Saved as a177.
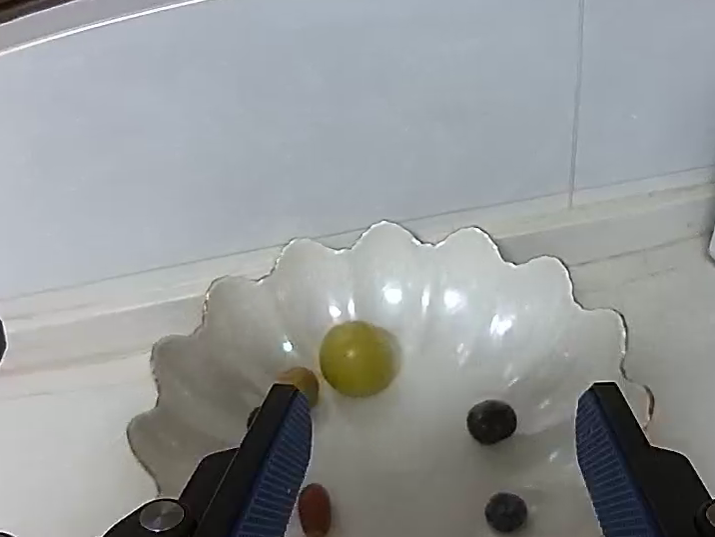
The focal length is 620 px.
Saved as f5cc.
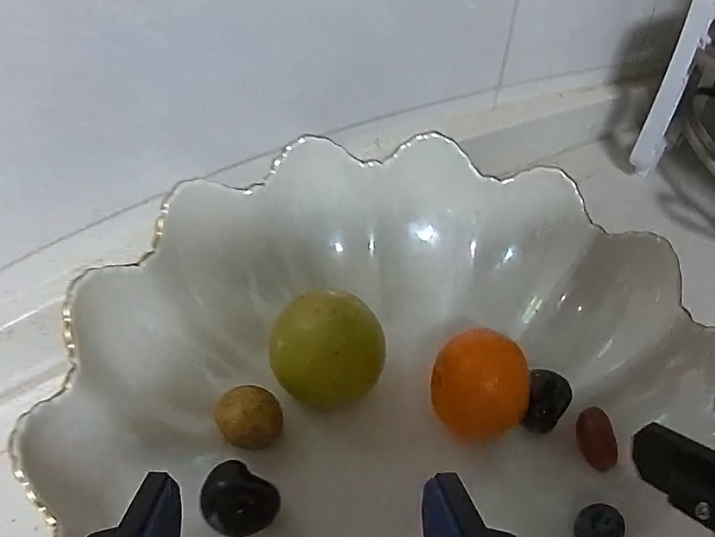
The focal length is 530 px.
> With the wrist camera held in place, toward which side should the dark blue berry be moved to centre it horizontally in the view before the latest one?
left
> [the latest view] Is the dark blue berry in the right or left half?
left
